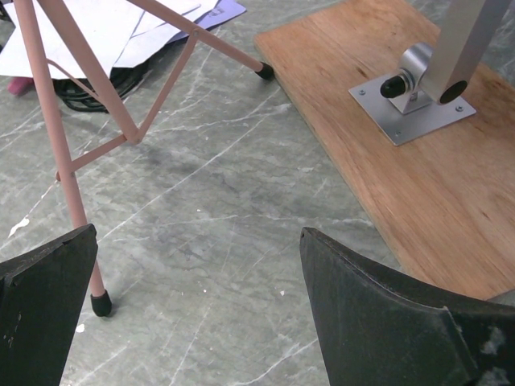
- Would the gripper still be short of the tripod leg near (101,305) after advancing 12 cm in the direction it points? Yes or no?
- No
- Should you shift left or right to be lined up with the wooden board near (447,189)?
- Right
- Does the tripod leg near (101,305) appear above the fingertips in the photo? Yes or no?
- No
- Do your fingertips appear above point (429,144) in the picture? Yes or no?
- No
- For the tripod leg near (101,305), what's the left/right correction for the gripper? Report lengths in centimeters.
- Left 10.6 cm
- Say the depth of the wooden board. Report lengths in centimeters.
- 35.1 cm
